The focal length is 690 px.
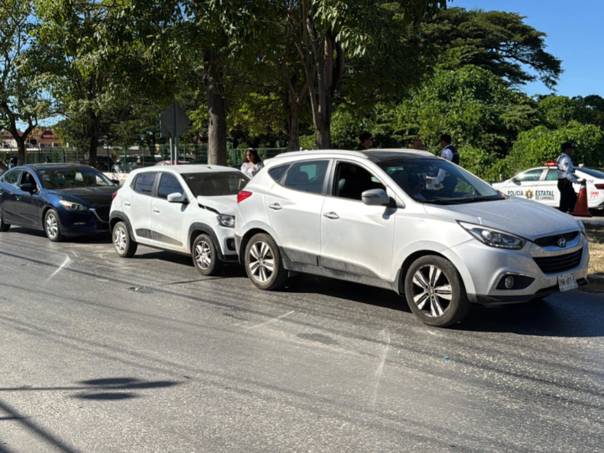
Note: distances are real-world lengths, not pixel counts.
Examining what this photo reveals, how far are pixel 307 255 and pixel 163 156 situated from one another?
116ft

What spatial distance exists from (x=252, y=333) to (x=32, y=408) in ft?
7.57

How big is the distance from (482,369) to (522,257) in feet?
4.55

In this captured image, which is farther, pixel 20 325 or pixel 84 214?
pixel 84 214

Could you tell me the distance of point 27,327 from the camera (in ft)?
23.1

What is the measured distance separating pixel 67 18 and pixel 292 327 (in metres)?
11.4

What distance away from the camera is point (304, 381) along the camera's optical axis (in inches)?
205

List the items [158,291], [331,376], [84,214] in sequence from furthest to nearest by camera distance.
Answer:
[84,214] → [158,291] → [331,376]

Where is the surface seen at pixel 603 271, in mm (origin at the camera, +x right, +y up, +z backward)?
(3879, -587, -8757)

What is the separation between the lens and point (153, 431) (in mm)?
4347

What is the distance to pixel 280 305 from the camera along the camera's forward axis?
7.88 m

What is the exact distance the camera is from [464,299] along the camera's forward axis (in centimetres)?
645

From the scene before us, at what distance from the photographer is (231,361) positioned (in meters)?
5.78

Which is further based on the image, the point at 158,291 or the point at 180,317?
the point at 158,291

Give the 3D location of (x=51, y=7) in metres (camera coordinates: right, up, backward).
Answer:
(-5.56, 4.88, -15.82)

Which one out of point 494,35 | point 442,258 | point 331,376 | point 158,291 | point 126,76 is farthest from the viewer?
point 494,35

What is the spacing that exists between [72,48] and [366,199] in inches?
443

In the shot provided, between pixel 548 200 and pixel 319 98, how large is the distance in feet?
25.4

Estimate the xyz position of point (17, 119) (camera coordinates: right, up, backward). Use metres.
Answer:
(-12.88, 4.84, -32.31)

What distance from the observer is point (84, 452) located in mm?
4088

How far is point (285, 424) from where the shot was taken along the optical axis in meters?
4.39

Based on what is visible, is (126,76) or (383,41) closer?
(383,41)

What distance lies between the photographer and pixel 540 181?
18.1 metres
